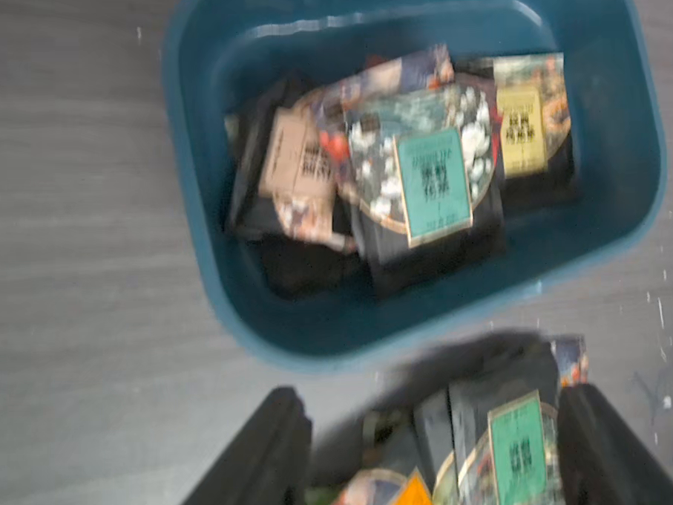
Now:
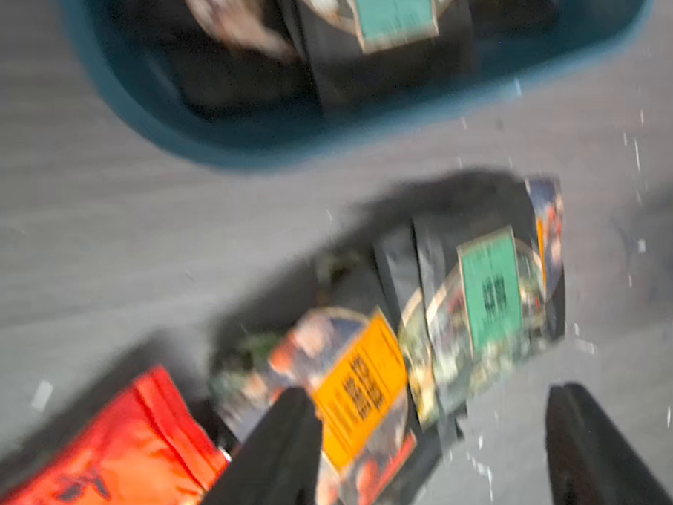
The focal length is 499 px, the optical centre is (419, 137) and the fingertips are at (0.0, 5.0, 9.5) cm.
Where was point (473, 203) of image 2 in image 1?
[502, 368]
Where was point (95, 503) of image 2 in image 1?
out of view
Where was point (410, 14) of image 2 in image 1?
[451, 213]
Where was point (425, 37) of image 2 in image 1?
[462, 229]
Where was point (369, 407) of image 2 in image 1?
out of view
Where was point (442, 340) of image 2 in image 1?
[471, 501]
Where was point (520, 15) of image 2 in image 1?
[547, 192]
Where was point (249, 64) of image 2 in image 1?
[320, 255]
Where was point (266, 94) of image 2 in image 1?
[332, 277]
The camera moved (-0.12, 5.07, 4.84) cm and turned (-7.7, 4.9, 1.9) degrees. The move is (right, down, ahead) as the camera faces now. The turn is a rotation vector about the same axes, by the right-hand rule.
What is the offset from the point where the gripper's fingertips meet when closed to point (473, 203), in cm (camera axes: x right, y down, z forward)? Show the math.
Match in image 1: (502, 368)
Lens distortion: small, but non-square pixels can throw off triangulation
Depth by eye ≈ 24.9 cm
Right of the camera ≈ 2.7 cm
Down from the camera ≈ 3.1 cm
From the fingertips = (right, down, depth) - fingertips = (2.7, 3.1, 24.9) - (0.0, 5.0, 9.5) = (2.7, -1.9, 15.4) cm
Between the fingers? no
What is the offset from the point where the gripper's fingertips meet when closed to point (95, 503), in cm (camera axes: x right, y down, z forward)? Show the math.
Match in image 1: out of view, so can't triangulate
Depth by eye ≈ 16.8 cm
Right of the camera ≈ -11.0 cm
Down from the camera ≈ 11.6 cm
From the fingertips = (right, down, depth) - fingertips = (-11.0, 11.6, 16.8) - (0.0, 5.0, 9.5) = (-11.0, 6.6, 7.3) cm
Between the fingers? no
